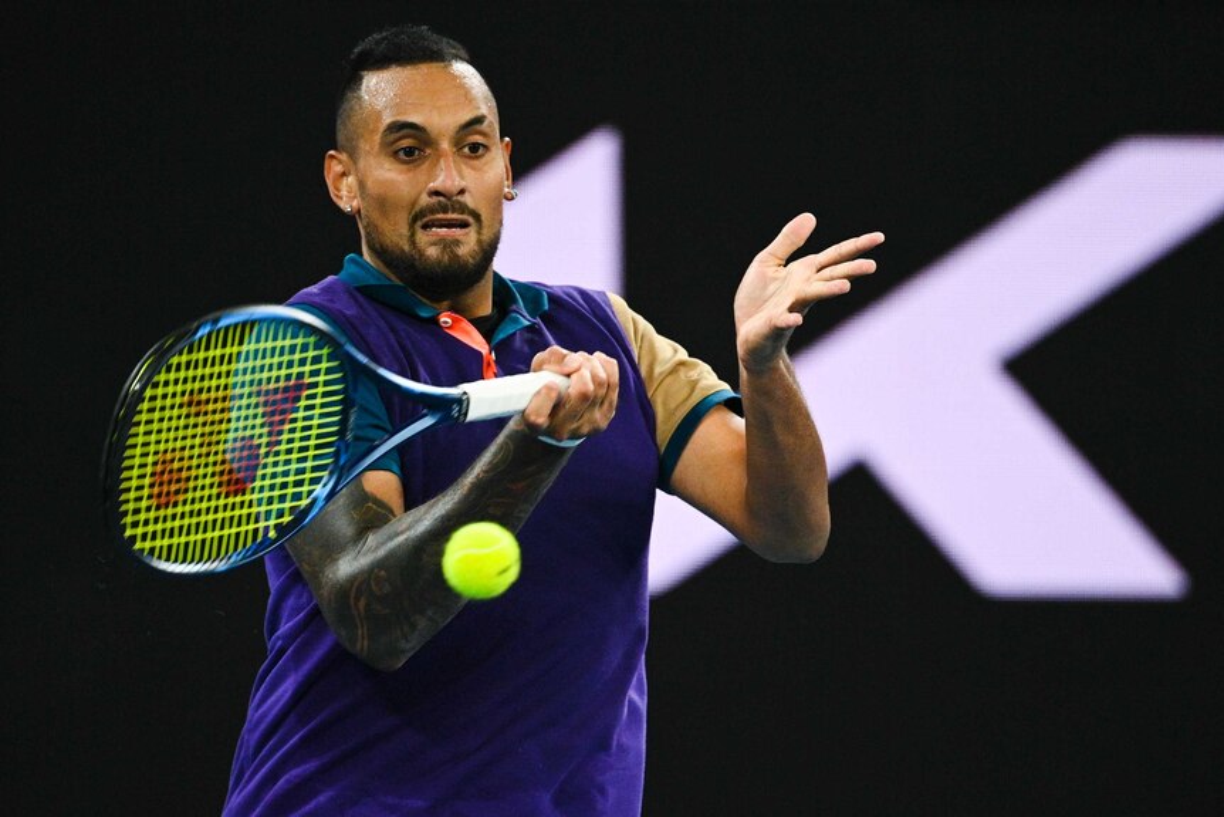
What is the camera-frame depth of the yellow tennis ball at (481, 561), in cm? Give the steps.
Edges: (441, 561), (521, 561)
True size across the line of sight ≈ 7.8 cm
Size in the image = 521 - 441 = 80 px
Focal length ≈ 14160 px
Distance = focal length · true size / size in the image = 14160 · 7.8 / 80 = 1380.6 cm
